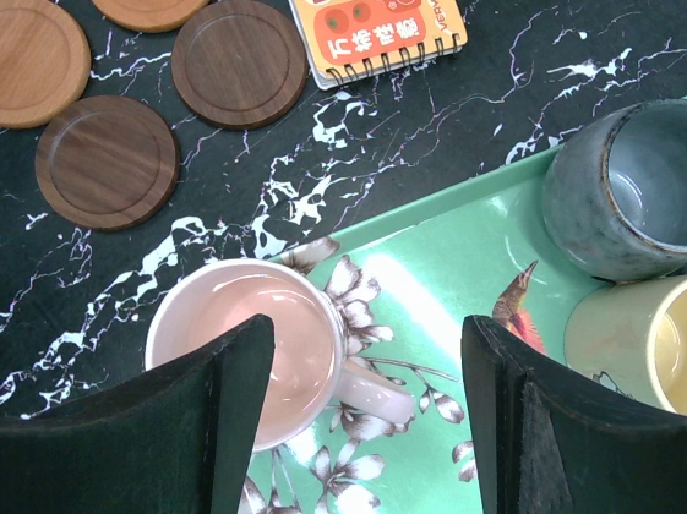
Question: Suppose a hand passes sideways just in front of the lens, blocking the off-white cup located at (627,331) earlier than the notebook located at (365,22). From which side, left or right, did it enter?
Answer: right

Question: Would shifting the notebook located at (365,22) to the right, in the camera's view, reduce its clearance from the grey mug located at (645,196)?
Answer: yes

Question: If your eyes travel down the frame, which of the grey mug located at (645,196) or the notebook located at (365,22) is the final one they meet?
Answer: the grey mug

